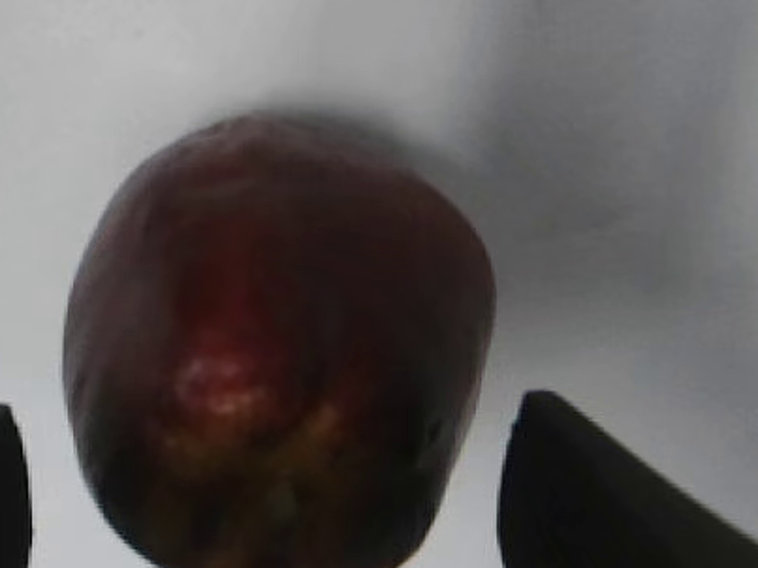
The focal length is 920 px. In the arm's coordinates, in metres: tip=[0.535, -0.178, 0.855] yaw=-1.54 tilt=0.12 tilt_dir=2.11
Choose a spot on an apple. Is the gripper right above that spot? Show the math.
Apple: pixel (307, 435)
Spot straight below the gripper: (268, 477)
Gap right in the image ~ 0.005 m
Gap up in the image ~ 0.013 m
Image right, in the arm's axes = (cos(yaw), sin(yaw)) = (cos(-1.54), sin(-1.54)) = (0.031, -1.000)
Image up, in the arm's axes = (-sin(yaw), cos(yaw)) = (1.000, 0.031)
Move = gap right * image right + gap up * image up = 0.005 * (0.031, -1.000) + 0.013 * (1.000, 0.031) = (0.013, -0.005) m
Target = tip + move = (0.535, -0.178) + (0.013, -0.005) = (0.548, -0.183) m
Distance to move = sqrt(0.013**2 + (-0.005)**2) = 0.014 m
Lined up (within 0.02 m)? 0.014 < 0.02, so yes
